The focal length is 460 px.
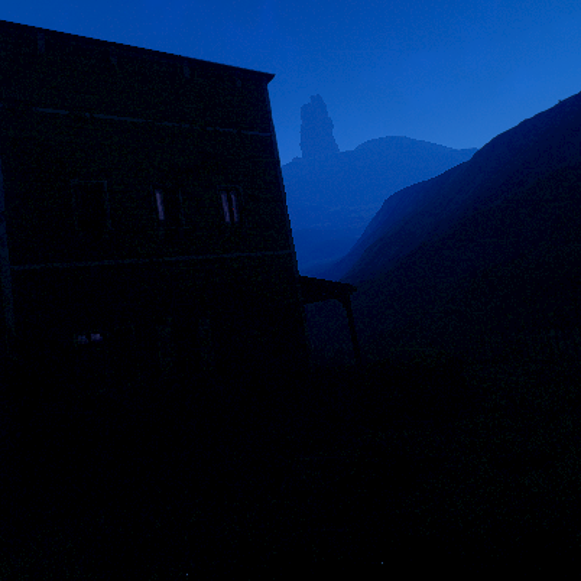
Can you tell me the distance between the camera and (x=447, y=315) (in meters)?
22.1

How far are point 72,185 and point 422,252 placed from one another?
28562mm

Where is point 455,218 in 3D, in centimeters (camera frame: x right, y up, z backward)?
(1426, 619, -3941)

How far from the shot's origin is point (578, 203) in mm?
22929

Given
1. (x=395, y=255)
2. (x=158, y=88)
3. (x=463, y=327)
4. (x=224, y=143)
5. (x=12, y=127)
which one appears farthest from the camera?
(x=395, y=255)

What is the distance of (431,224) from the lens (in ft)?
166

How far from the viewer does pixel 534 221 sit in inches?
988

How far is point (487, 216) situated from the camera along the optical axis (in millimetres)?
30986

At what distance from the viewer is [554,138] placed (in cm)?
3869

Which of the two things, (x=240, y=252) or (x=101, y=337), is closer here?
(x=101, y=337)

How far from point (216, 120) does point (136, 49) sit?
2.91 meters

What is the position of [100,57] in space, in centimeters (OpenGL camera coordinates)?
(-524, 645, -1241)

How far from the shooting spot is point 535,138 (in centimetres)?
4335

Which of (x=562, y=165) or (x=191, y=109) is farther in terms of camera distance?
(x=562, y=165)

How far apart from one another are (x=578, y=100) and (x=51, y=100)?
4860cm

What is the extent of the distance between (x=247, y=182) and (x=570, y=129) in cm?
3600

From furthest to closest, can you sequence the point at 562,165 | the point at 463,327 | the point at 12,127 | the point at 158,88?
the point at 562,165 → the point at 463,327 → the point at 158,88 → the point at 12,127

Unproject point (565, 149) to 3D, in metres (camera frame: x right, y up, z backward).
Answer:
(22.03, 11.28, -36.24)

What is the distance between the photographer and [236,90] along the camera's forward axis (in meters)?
14.7

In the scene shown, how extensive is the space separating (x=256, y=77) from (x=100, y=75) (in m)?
5.11

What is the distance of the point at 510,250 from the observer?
2667 centimetres

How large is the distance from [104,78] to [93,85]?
421mm
